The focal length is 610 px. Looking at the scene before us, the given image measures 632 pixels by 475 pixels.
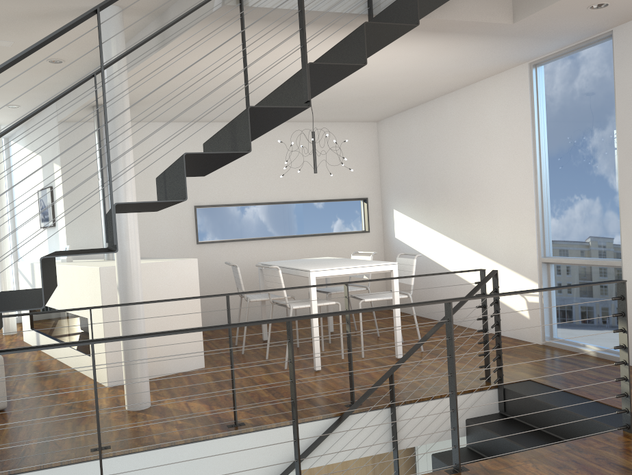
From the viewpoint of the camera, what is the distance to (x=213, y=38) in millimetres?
3648

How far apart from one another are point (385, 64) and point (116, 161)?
2.11 metres

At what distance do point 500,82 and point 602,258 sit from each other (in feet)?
5.55

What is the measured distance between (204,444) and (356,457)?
0.87 m

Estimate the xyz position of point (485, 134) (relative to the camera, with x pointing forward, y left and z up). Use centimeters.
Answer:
(527, -146, 88)

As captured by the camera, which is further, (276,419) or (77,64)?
(77,64)

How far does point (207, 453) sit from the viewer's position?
3091 millimetres

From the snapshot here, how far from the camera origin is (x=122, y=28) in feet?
11.9

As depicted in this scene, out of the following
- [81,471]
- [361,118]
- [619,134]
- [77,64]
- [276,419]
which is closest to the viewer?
[81,471]

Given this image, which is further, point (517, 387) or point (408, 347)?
point (408, 347)

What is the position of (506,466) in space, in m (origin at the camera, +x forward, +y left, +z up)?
(2.52, -0.79, -0.95)

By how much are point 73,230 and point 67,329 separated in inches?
52.7

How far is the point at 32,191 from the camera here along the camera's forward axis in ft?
22.8

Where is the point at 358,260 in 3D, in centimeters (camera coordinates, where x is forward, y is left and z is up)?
(500, -35, -19)

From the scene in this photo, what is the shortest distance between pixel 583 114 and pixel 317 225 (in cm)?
333

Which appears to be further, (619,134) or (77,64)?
(77,64)

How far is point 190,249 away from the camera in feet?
20.9

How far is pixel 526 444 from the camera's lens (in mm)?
3191

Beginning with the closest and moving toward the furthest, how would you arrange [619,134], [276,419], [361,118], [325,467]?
[276,419] < [619,134] < [325,467] < [361,118]

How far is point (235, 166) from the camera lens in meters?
6.55

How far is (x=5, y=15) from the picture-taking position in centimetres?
361

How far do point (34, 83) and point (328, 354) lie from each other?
3.41 meters

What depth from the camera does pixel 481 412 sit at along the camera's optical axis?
12.1ft
